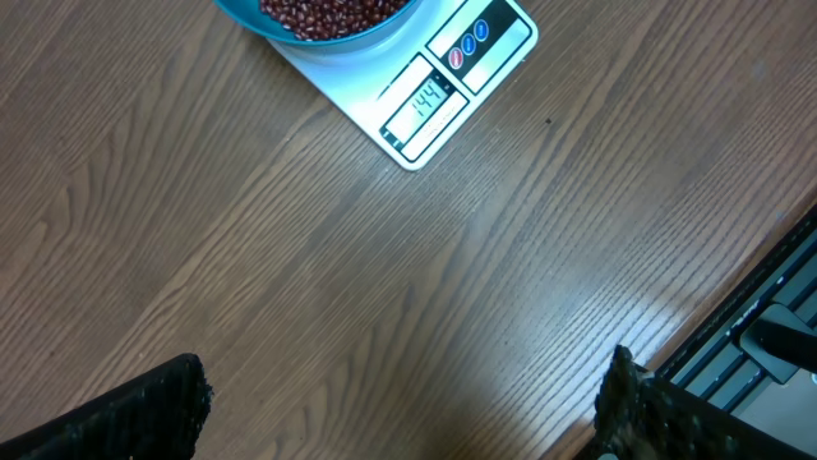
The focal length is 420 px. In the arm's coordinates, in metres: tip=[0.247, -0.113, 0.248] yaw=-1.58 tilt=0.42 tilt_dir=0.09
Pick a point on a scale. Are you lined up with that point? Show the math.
Scale: at (410, 83)
Going straight down, the gripper lands at: (423, 260)
Offset right in the image ≈ -0.011 m
Offset up in the image ≈ 0.142 m
Image right, in the arm's axes = (cos(yaw), sin(yaw)) = (cos(-1.58), sin(-1.58)) = (-0.009, -1.000)
Image up, in the arm's axes = (-sin(yaw), cos(yaw)) = (1.000, -0.009)
Move = offset right × image right + offset up × image up = -0.011 × (-0.009, -1.000) + 0.142 × (1.000, -0.009) = (0.142, 0.010) m
Target = tip + move = (0.247, -0.113) + (0.142, 0.010) = (0.389, -0.103) m
Length of the move = √(0.142² + 0.010²) = 0.142 m
Lined up (within 0.02 m)? 0.142 ≥ 0.02, so no
